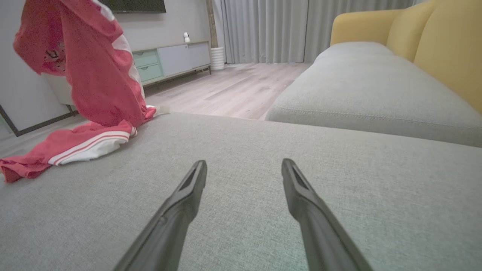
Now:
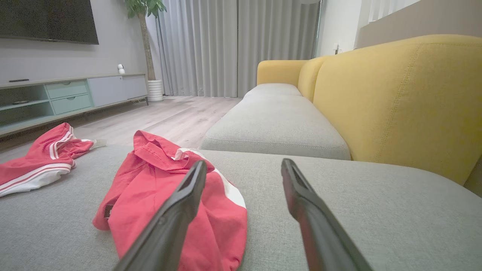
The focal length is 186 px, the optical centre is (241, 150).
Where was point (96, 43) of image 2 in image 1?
[164, 11]
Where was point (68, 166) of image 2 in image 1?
[126, 135]
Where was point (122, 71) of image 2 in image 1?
[187, 40]
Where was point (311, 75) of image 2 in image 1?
[415, 26]
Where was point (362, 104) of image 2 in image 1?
out of view
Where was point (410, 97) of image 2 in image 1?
out of view
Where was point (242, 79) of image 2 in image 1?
[311, 41]
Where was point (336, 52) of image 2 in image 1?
out of view
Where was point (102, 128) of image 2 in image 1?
[170, 97]
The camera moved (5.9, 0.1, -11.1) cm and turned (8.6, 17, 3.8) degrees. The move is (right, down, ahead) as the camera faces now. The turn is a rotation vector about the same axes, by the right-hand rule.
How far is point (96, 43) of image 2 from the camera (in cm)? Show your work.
In image 1: (164, 11)
Lens distortion: too large to triangulate
Depth by eye ≈ 241.0 cm
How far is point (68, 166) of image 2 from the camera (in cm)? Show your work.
In image 1: (126, 135)
Lens distortion: too large to triangulate
Depth by eye ≈ 36.3 cm
